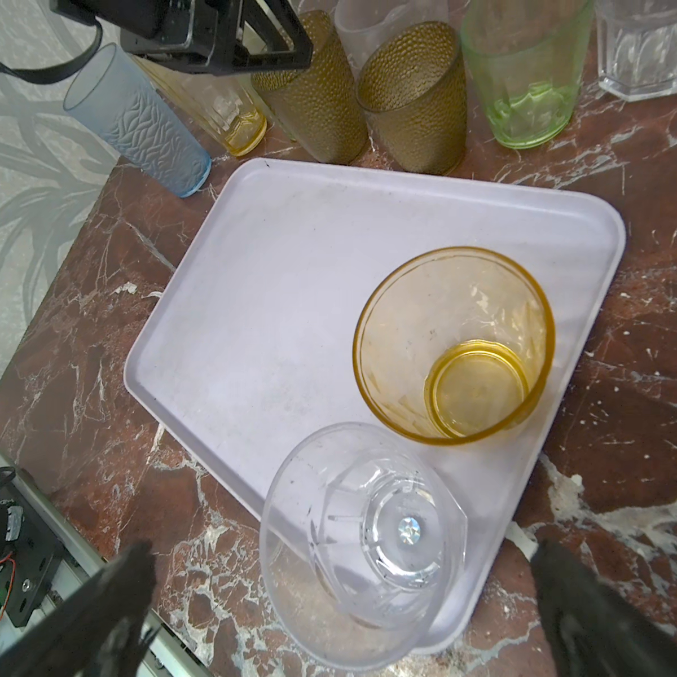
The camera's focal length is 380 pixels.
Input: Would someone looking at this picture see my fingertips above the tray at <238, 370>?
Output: No.
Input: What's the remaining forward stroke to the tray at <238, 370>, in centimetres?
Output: Close to 23.0 centimetres.
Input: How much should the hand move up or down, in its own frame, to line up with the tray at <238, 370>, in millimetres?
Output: Move the gripper 86 millimetres down.
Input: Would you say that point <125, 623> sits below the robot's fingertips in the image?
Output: Yes.
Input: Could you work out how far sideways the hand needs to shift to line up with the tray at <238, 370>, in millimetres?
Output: Maybe 93 millimetres to the left.
